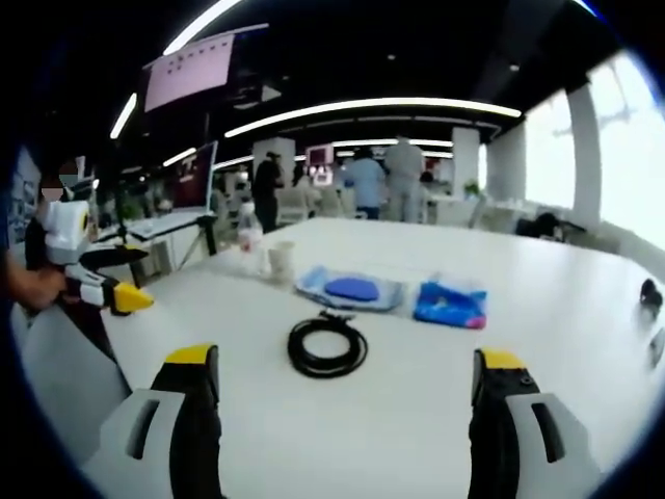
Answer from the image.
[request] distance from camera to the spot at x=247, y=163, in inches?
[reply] 196.3 in.
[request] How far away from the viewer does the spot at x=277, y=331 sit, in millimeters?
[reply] 320 mm.
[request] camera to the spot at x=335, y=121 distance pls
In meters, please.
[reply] 4.890 m.
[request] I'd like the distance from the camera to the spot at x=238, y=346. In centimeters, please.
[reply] 27.7 cm.
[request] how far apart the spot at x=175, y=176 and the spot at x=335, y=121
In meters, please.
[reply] 5.169 m.
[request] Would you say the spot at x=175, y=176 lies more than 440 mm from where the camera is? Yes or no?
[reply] Yes.
